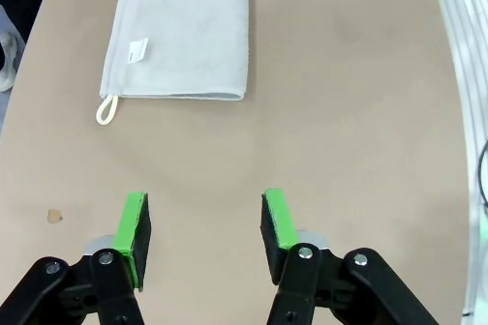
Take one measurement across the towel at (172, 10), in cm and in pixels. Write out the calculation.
True size: about 17.5 cm
Edge pixels: (116, 10), (248, 10)
Apparent size = 248 - 116 = 132 px
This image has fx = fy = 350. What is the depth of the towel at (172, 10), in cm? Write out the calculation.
Depth = focal length * true size / apparent size = 350 * 17.5 / 132 = 46.4 cm
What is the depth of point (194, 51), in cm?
42.2
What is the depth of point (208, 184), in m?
0.369
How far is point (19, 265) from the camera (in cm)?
34.4
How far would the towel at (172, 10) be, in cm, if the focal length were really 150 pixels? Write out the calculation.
Depth = focal length * true size / apparent size = 150 * 17.5 / 132 = 19.9 cm
